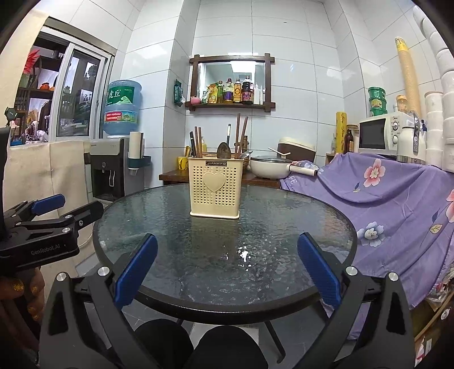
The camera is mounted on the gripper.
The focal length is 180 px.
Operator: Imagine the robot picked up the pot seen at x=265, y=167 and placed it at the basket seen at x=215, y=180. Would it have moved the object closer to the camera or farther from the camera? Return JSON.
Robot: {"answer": "closer"}
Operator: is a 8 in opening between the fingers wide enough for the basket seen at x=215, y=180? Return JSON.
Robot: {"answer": true}
